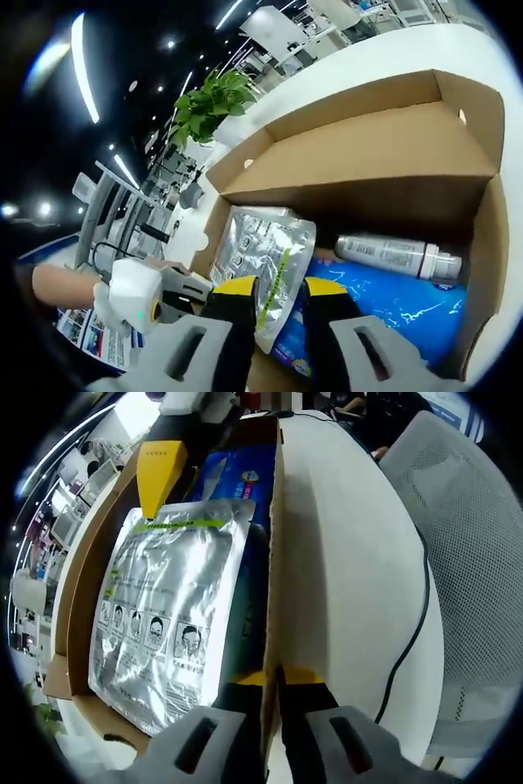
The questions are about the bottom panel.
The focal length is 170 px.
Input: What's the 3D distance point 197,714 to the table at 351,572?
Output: 14cm.
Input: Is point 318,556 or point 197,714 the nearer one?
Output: Point 197,714.
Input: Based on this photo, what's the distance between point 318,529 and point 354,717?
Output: 15cm.
